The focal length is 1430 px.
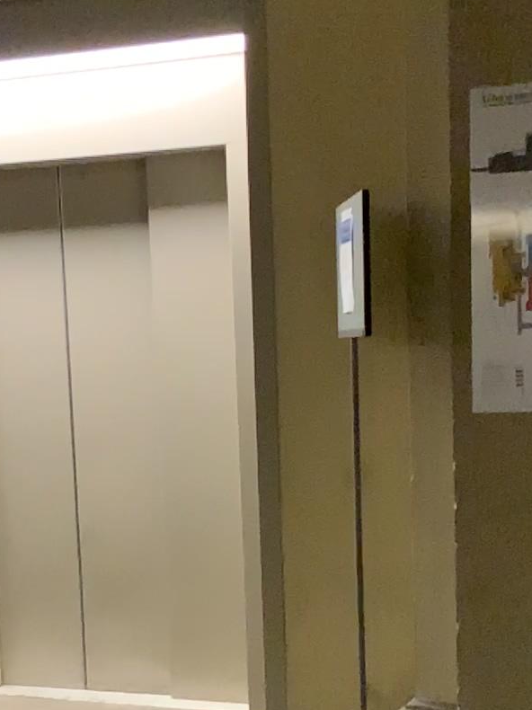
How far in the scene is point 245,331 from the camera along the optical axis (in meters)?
4.79

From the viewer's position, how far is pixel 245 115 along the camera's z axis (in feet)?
15.7

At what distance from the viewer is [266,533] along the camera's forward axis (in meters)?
4.78

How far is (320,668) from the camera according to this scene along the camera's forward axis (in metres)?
4.67

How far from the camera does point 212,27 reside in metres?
4.97

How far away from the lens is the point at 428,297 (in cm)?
429

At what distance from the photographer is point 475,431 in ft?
13.7

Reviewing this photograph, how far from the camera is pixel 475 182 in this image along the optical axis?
13.6ft

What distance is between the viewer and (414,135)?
14.9 feet
